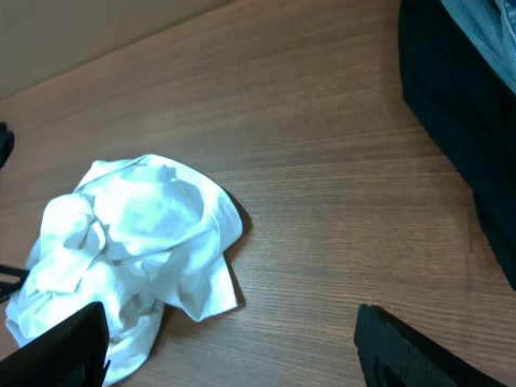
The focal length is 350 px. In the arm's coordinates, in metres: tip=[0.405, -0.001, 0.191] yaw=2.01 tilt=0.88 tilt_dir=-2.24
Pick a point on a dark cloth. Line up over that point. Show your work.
Dark cloth: pixel (473, 116)
Going straight down, the gripper lands at: (367, 316)
Offset right in the image ≈ 0.089 m
Offset up in the image ≈ 0.129 m
Image right, in the arm's axes = (cos(yaw), sin(yaw)) = (cos(2.01), sin(2.01)) = (-0.425, 0.905)
Image up, in the arm's axes = (-sin(yaw), cos(yaw)) = (-0.905, -0.425)
Move = offset right × image right + offset up × image up = 0.089 × (-0.425, 0.905) + 0.129 × (-0.905, -0.425) = (-0.155, 0.026) m
Target = tip + move = (0.405, -0.001) + (-0.155, 0.026) = (0.250, 0.025) m
Distance to move = √((-0.155)² + 0.026²) = 0.157 m
Already lined up (within 0.02 m)? 0.157 ≥ 0.02, so no
